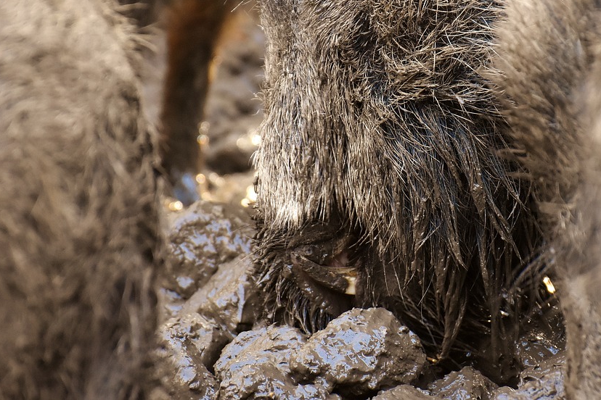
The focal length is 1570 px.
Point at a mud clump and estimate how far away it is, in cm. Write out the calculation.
Position in the image: (362, 353)
Edge pixels: (290, 359), (422, 350)
Size in the image = sqrt((422 - 290)^2 + (359 - 350)^2) = 132 px
Physical size: about 9.0 cm
Distance from the camera = focal length * physical size / size in the image = 1570 * 9.0 / 132 = 107.0 cm
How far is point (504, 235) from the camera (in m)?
1.12
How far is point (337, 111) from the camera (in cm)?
115.5
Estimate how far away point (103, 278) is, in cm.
84.2
